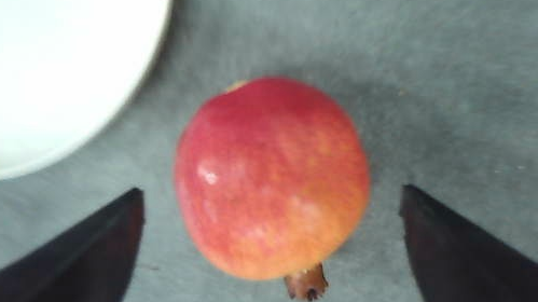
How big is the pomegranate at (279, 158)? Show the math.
Actual size: about 7.5 cm
Endpoints: (224, 271), (315, 88)
Size in pixels = sqrt((315 - 224)^2 + (271 - 88)^2) = 204 px
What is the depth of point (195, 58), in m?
0.258
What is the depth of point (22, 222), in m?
0.267
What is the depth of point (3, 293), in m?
0.077
